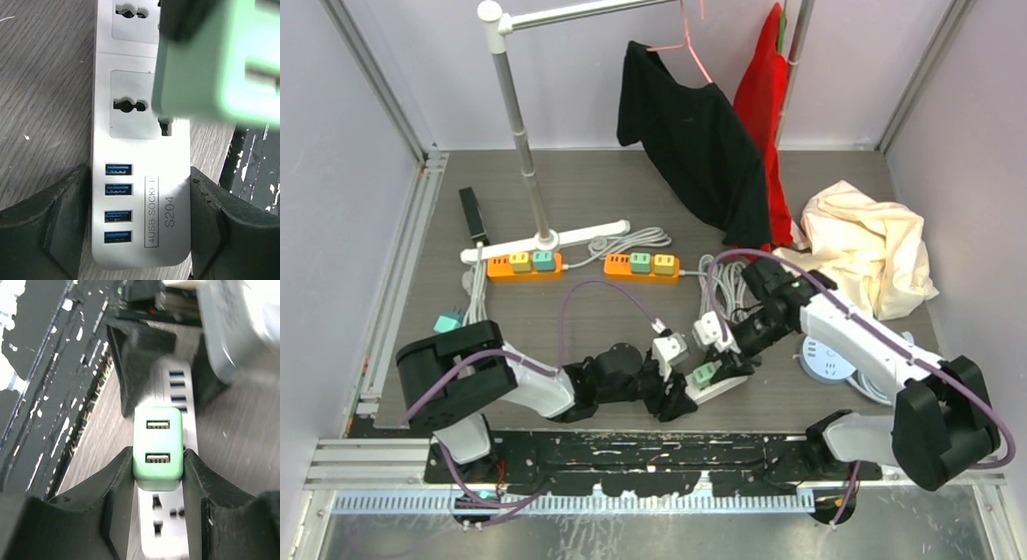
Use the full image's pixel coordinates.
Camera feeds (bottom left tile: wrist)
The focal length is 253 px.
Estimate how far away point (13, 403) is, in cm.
24.6
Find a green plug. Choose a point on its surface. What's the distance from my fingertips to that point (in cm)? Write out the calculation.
Where the fingertips would meet: at (157, 453), depth ≈ 14.9 cm
Green plug: at (157, 449), depth ≈ 12.6 cm
Ahead = object depth − fingertip depth = 12.6 − 14.9 = -2.3 cm
Right of the fingertips ≈ 0.1 cm
Down from the fingertips ≈ -0.5 cm
Total distance = √(ahead² + right² + down²) = √((-2.3)² + 0.1² + (-0.5)²) = 2.4 cm
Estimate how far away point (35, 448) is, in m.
0.244
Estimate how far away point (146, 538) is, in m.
0.181
